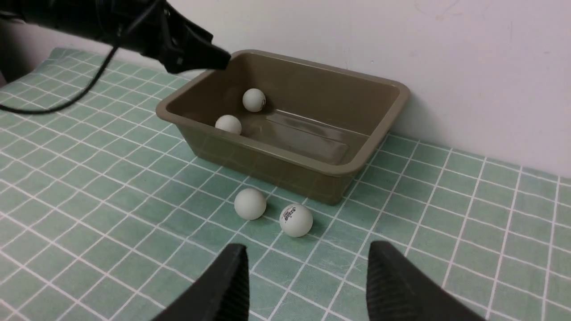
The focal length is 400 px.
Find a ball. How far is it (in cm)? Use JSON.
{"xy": [296, 217], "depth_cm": 47.8}
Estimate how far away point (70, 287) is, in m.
0.46
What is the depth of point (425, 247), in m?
0.48
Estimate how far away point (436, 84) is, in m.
0.58
